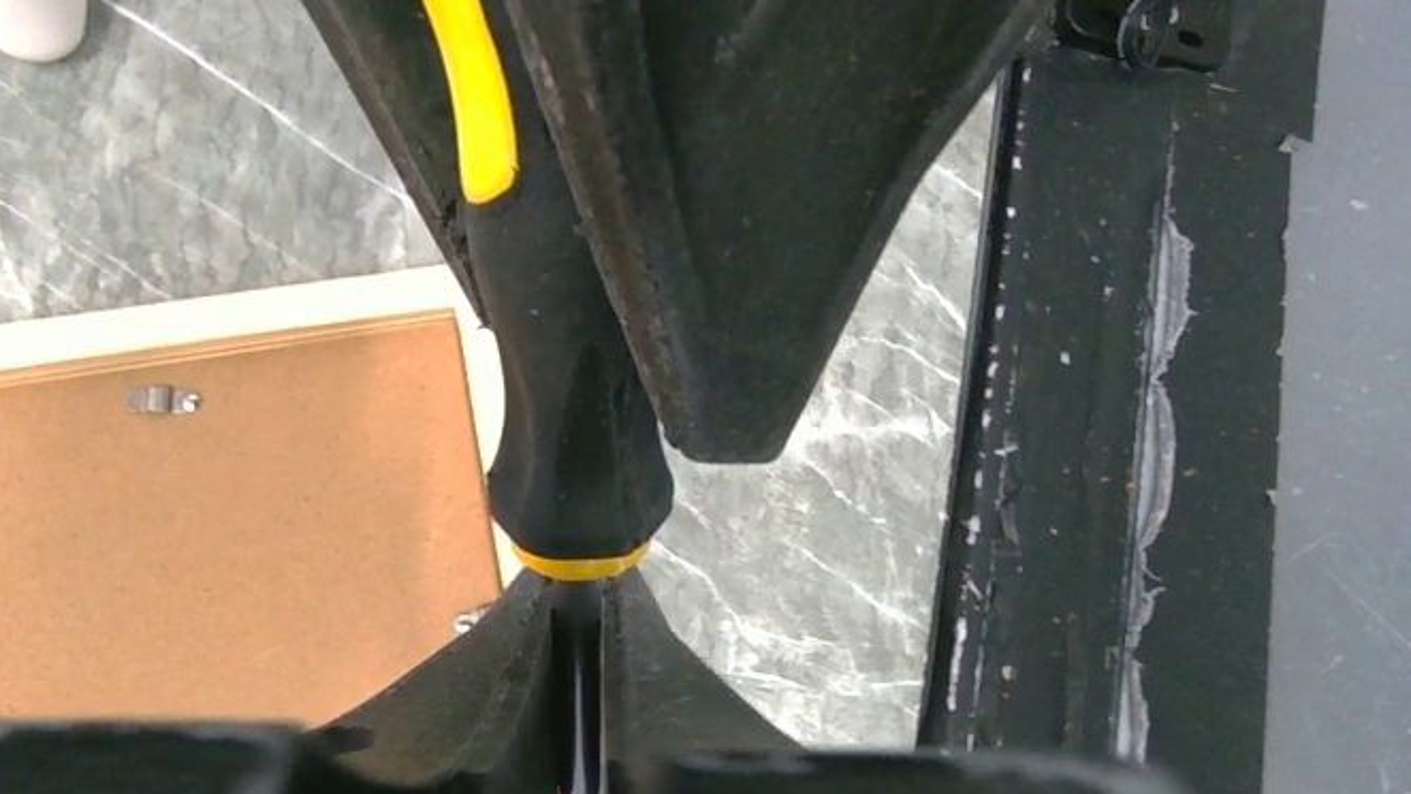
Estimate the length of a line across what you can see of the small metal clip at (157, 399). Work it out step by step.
Physical span ≈ 2.2 cm
Edge pixels: (129, 399), (201, 399)
Span in pixels = 201 - 129 = 72 px
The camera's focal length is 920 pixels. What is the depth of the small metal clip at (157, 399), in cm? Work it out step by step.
Depth = focal length × physical span / span in pixels = 920 × 2.2 / 72 = 28.1 cm
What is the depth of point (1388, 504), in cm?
34.7
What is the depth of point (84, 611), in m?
0.28
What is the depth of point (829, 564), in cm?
32.1
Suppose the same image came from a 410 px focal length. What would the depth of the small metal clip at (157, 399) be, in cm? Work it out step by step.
Depth = focal length × physical span / span in pixels = 410 × 2.2 / 72 = 12.5 cm
